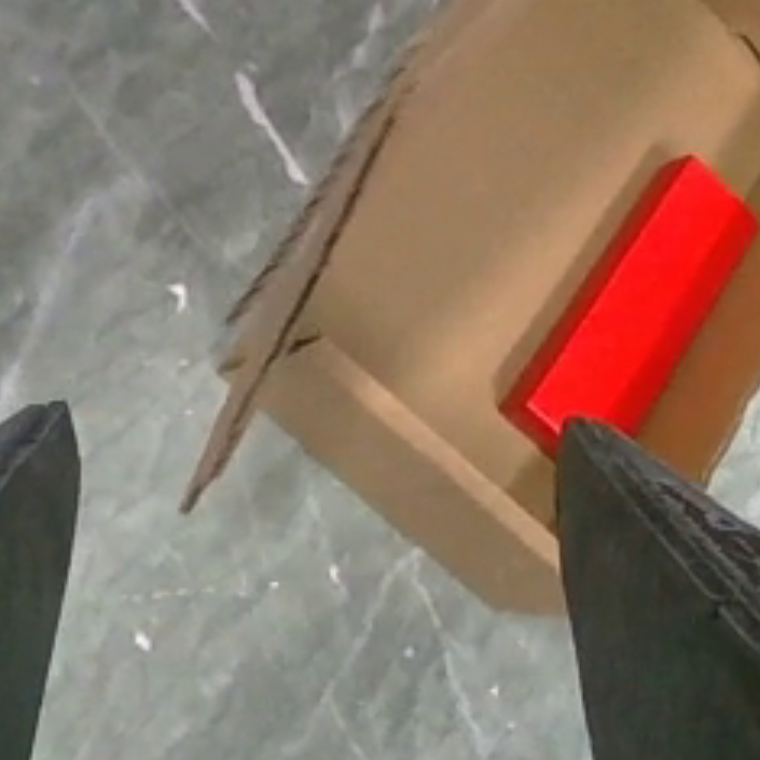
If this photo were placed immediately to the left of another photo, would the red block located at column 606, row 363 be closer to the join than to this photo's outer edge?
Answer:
yes
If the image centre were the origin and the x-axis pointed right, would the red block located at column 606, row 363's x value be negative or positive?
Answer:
positive
